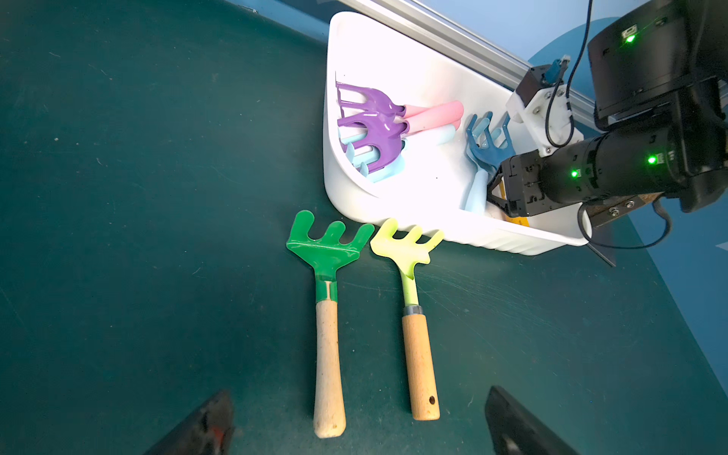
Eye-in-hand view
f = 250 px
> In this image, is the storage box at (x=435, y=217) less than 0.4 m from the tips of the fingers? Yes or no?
Yes
